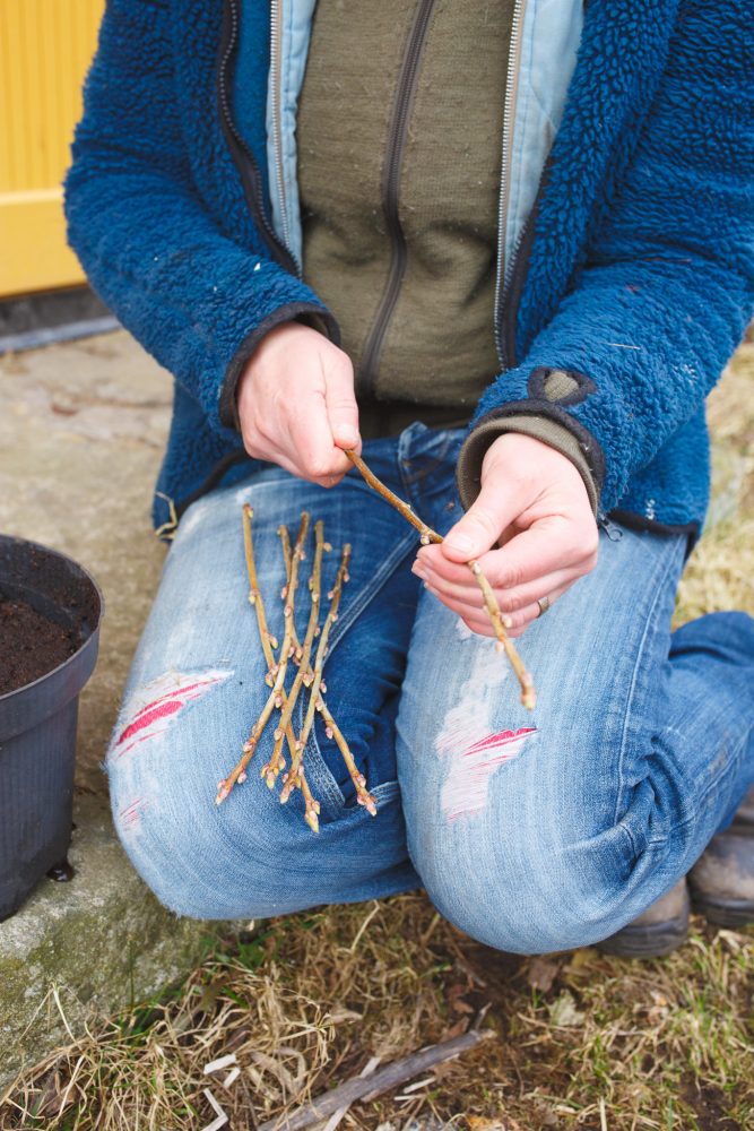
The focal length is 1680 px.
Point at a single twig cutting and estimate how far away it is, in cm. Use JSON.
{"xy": [475, 570], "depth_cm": 104.4}
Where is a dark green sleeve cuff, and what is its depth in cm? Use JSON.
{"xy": [528, 429], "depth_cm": 113.4}
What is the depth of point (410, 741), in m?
1.28
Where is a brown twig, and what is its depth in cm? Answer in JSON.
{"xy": [330, 733], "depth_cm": 124.0}
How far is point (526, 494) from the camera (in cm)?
110.8
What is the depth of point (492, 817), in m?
1.21
